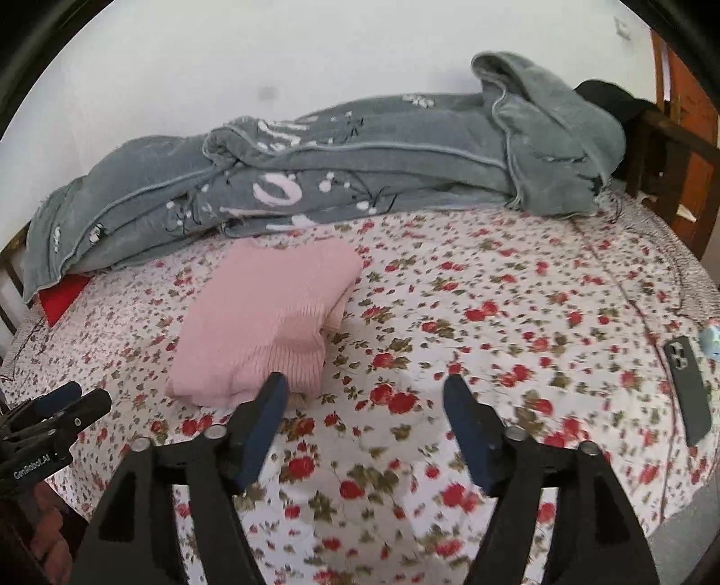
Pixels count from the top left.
Seen from the camera, the point at x=345, y=539 lies at a depth of 15.4 cm.
Seen from the camera, the point at x=434, y=101 lies at a depth of 58.4 cm.
Seen from the camera, the point at x=167, y=243 lies at a depth of 53.8 cm.
Seen from the camera, the point at x=178, y=329 lies at a depth of 34.8 cm.
